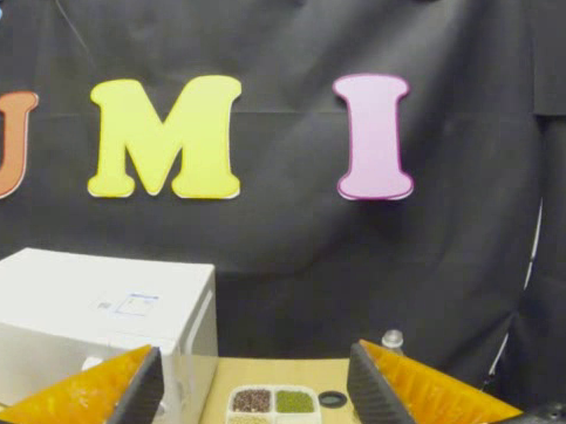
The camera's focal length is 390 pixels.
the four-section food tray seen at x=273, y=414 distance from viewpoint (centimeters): 56.2
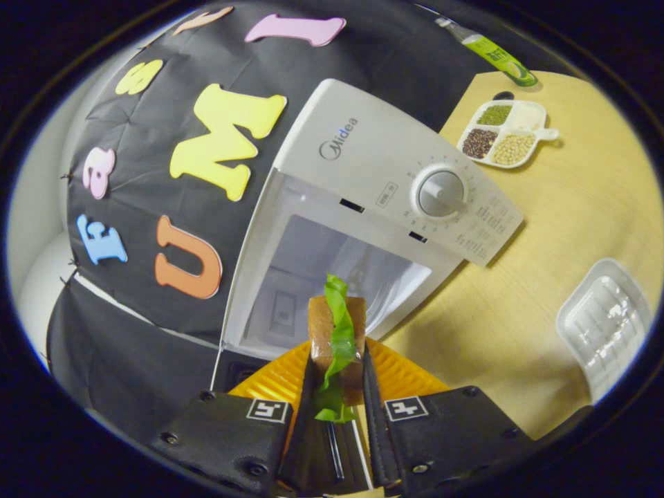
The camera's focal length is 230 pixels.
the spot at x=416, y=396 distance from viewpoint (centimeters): 6.1
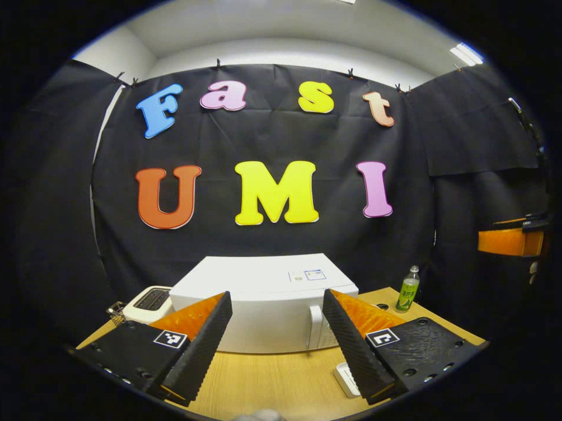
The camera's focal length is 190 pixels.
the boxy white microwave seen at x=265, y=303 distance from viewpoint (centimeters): 31.2
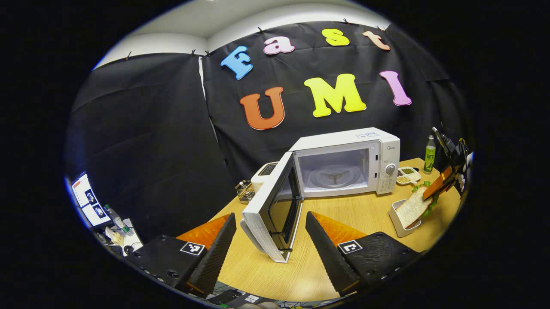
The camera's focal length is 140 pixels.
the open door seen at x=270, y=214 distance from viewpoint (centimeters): 23.6
